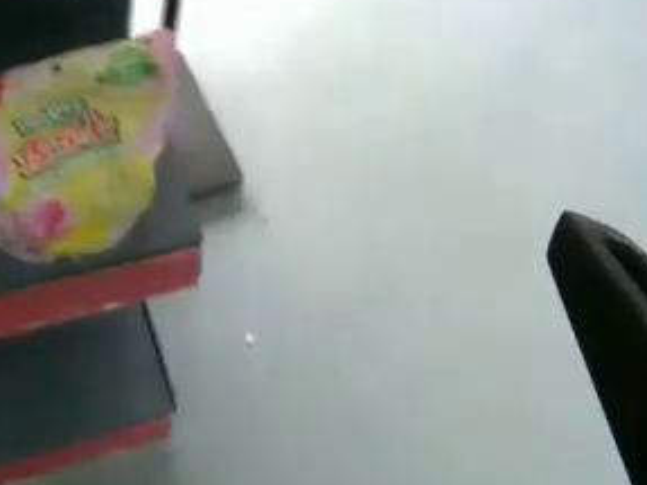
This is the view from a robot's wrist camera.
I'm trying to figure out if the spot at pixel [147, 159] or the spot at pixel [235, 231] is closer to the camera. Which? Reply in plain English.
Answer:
Comparing the spot at pixel [147, 159] with the spot at pixel [235, 231], the nearer to the camera is the spot at pixel [147, 159].
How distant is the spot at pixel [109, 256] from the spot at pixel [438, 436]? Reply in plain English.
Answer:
The 3D distance between the spot at pixel [438, 436] and the spot at pixel [109, 256] comes to 28.2in.
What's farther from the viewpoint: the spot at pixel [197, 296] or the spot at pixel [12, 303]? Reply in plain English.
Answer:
From the camera's viewpoint, the farther of the spot at pixel [197, 296] and the spot at pixel [12, 303] is the spot at pixel [197, 296].
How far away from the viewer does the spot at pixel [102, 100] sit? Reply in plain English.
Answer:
The distance from the camera to the spot at pixel [102, 100] is 20.4in.
